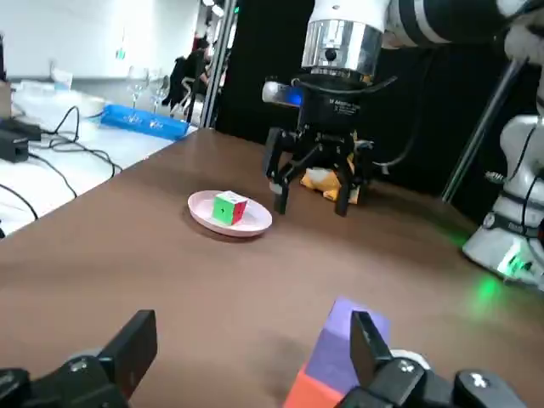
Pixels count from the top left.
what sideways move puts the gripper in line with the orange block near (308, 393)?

4.1 centimetres to the right.

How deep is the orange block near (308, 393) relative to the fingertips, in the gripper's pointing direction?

14.9 centimetres.

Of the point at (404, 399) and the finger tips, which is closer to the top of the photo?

The finger tips.

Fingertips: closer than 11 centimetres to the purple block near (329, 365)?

No.

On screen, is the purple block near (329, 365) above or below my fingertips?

Below.

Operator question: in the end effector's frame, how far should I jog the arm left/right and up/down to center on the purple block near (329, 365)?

5.9 centimetres to the right, 11.7 centimetres down.

